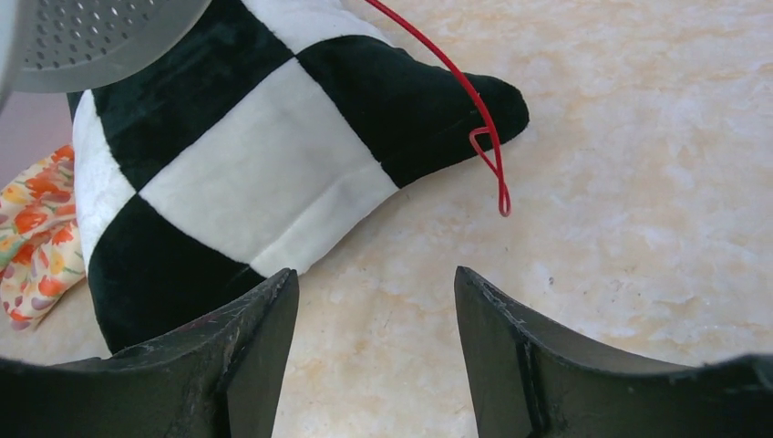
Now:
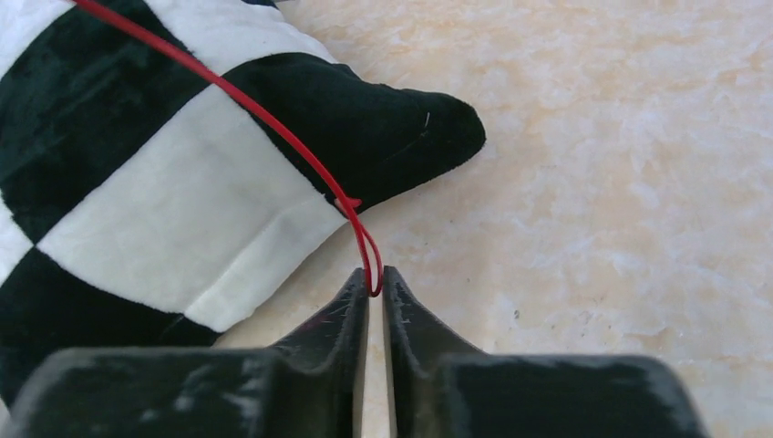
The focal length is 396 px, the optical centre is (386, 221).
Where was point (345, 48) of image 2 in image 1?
[395, 38]
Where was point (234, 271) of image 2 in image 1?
[297, 228]
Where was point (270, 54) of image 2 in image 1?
[340, 35]
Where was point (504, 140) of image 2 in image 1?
[545, 124]
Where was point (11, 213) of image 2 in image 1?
[118, 165]
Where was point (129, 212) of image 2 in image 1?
[215, 168]
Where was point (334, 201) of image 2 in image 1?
[388, 169]
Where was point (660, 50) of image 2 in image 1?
[703, 43]
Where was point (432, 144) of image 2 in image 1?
[480, 122]
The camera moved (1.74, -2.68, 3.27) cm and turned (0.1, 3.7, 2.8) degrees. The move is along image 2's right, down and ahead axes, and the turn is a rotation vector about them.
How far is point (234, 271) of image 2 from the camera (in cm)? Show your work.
In image 1: (297, 228)
Lens distortion: small
Without the rotation = (297, 228) rotated by (-0.1, -3.7, -2.8) degrees = (270, 234)
Parallax in y = 234 - 271 = -37 px
Pixels from centre = 234 - 221 = 13 px
Depth = (focal length × move down - pixels from centre × move ahead) / parallax = (396 × (-2.68) - 13 × 3.27) / (-37) = (-1061.28 - 42.51) / (-37) = -1103.79 / (-37) = 29.8 cm
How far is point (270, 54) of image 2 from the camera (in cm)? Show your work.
In image 1: (340, 35)
Lens distortion: small
Without the rotation = (340, 35) rotated by (-0.1, -3.7, -2.8) degrees = (305, 37)
Parallax in x = 305 - 270 = 35 px
Pixels from centre = 305 - 386 = -81 px
Depth = (focal length × move right - pixels from centre × move ahead) / parallax = (396 × 1.74 - (-81) × 3.27) / 35 = (689.04 - (-264.87)) / 35 = 953.91 / 35 = 27.3 cm
